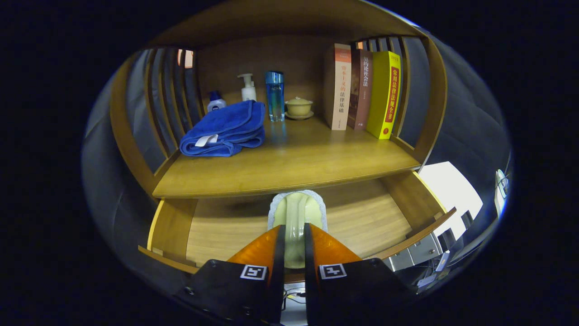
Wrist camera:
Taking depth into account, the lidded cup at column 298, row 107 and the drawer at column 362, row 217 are 38.8 centimetres apart.
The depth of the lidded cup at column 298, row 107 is 41.4 centimetres.
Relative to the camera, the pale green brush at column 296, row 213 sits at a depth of 15.3 centimetres.
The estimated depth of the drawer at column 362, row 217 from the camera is 30.1 centimetres.
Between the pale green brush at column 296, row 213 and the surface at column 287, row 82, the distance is 48.3 centimetres.
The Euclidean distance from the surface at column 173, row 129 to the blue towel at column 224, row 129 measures 16.6 centimetres.
